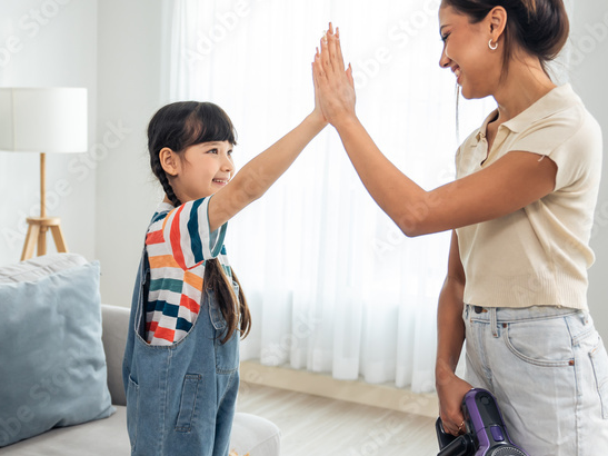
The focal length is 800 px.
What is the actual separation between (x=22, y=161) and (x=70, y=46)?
709 mm

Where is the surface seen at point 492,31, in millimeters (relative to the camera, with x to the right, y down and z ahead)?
(303, -315, 1289)

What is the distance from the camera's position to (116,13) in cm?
453

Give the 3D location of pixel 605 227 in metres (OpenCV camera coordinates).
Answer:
(1.26, 0.00, 3.35)

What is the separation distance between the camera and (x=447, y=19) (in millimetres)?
1332

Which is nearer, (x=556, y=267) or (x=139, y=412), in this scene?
(x=556, y=267)

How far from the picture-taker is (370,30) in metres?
3.70

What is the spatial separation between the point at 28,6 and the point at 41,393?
2.67 m

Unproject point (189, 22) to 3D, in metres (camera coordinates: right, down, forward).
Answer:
(-0.59, -1.06, 4.16)

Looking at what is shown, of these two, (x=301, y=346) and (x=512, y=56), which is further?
(x=301, y=346)

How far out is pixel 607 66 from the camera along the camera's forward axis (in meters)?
3.31

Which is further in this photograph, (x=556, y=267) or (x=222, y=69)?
(x=222, y=69)

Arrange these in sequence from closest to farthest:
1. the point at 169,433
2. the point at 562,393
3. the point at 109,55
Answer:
the point at 562,393, the point at 169,433, the point at 109,55

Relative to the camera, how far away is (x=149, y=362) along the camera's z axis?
5.47 ft

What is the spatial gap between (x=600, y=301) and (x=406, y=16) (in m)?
1.51

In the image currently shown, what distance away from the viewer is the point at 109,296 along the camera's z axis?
4692mm

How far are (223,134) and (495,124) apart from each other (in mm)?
641

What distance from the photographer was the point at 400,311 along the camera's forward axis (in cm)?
370

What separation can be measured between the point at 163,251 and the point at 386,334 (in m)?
2.33

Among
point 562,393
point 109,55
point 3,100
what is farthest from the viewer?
point 109,55

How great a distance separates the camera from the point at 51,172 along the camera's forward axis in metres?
4.41

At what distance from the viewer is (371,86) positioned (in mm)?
3703

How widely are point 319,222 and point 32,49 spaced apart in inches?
69.6
